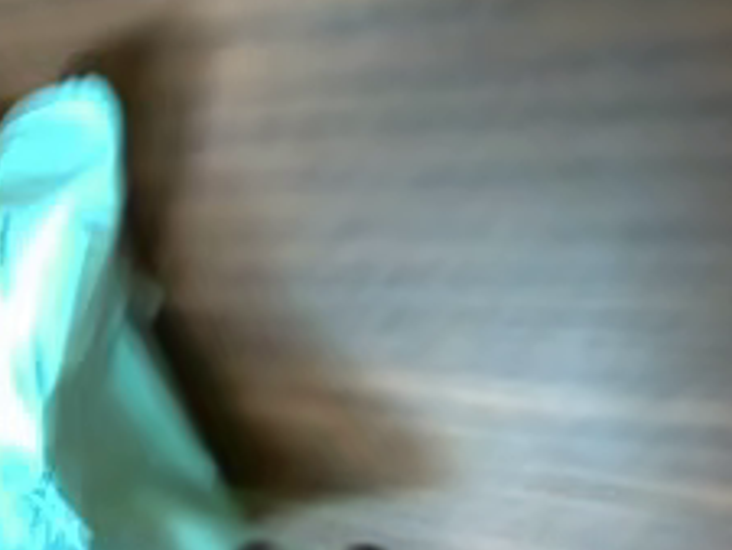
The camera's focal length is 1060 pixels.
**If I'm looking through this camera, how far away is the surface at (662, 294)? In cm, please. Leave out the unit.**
16

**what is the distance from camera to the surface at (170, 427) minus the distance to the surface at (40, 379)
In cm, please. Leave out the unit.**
3

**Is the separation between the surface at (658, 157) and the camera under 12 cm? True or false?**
False

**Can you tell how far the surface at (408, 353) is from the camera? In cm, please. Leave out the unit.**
18

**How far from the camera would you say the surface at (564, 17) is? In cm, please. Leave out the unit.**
14

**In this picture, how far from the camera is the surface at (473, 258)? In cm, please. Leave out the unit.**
17

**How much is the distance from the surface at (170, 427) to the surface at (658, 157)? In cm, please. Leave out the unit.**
9

